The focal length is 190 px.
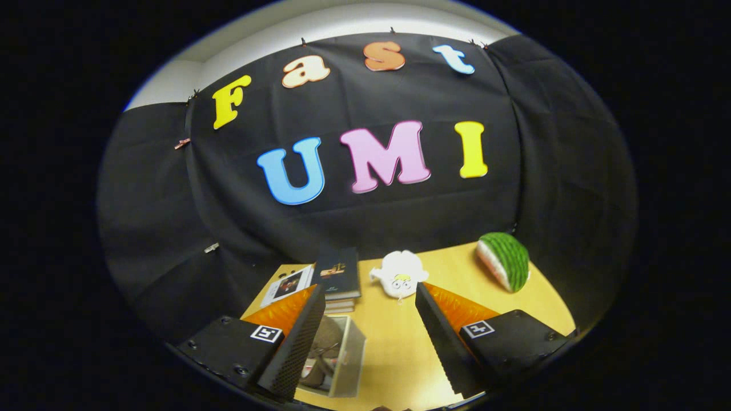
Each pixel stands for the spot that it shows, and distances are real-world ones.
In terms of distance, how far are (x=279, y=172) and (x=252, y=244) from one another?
1.689 feet

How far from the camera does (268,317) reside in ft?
0.29

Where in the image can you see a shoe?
[321,350]

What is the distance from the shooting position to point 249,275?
93.1 cm

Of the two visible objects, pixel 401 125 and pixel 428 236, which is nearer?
pixel 401 125

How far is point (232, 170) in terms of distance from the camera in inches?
30.35

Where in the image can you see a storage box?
(343, 357)

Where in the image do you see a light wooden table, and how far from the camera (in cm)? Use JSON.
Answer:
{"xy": [393, 343], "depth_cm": 39.6}

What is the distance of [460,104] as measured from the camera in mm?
646

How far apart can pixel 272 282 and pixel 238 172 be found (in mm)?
668

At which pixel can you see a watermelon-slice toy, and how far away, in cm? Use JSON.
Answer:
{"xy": [505, 260], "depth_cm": 45.2}

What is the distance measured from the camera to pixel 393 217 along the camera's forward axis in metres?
0.88

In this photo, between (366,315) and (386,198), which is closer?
(366,315)

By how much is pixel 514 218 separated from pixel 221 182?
1679 mm

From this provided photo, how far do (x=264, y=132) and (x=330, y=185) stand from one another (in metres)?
0.45

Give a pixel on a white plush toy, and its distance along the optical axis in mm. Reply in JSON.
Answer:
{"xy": [400, 274], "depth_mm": 570}

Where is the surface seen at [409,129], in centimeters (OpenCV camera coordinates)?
(16.7, -40.5, 71.1)

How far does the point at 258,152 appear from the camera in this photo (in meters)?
0.74

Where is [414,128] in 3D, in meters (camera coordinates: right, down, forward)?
(0.189, -0.415, 0.707)

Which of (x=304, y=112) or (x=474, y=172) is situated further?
(x=474, y=172)

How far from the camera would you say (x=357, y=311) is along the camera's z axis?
55.2cm

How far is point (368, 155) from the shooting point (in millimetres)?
760
